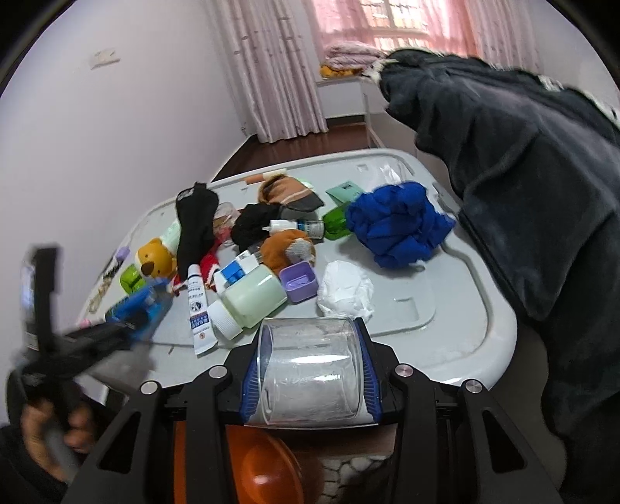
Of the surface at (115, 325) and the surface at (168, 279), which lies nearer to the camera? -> The surface at (115, 325).
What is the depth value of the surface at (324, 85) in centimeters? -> ~149.1 cm.
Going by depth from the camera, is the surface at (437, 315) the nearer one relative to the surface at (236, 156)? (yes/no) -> Yes.
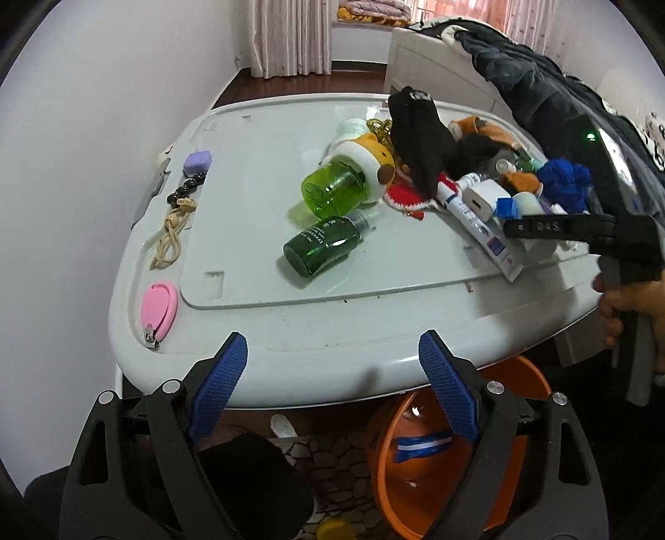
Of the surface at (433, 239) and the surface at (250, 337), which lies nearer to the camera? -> The surface at (250, 337).
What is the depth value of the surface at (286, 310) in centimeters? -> ~17.4 cm.
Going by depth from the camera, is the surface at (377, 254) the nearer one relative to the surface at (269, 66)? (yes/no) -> Yes.
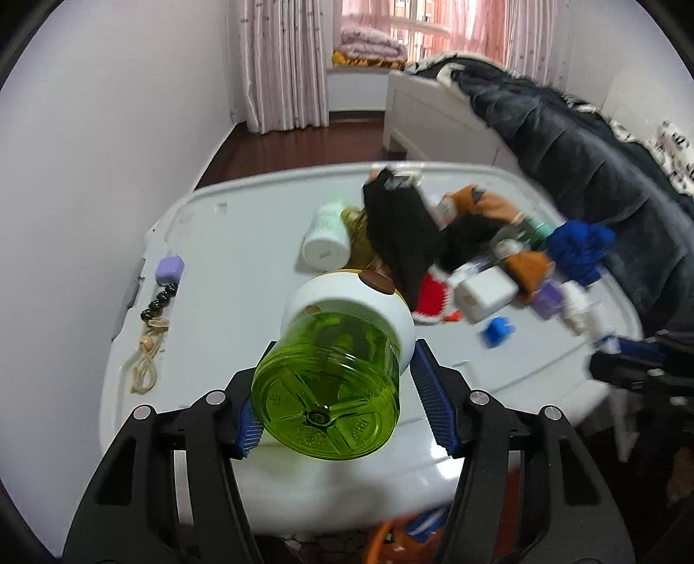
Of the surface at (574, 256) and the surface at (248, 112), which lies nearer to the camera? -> The surface at (574, 256).
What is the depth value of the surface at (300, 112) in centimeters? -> ~154.8 cm.
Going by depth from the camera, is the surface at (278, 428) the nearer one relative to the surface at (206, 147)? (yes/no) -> Yes.
